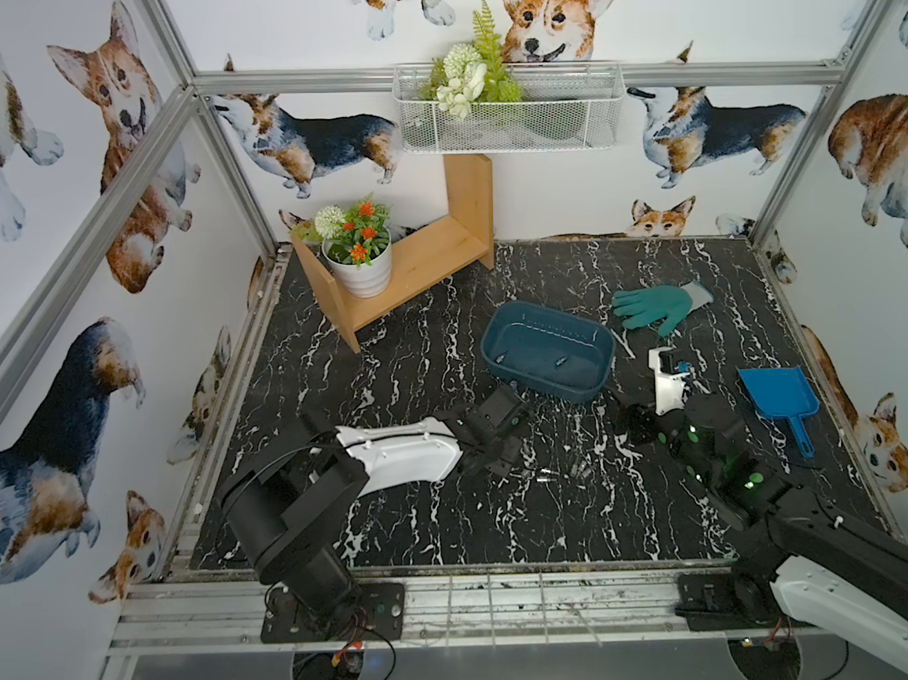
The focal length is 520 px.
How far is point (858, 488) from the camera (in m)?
0.871
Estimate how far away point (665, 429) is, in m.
0.722
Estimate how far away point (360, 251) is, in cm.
94.1
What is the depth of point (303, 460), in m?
0.510
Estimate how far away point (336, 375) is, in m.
1.019
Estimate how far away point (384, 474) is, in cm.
52.0
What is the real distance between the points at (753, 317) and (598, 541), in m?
0.587
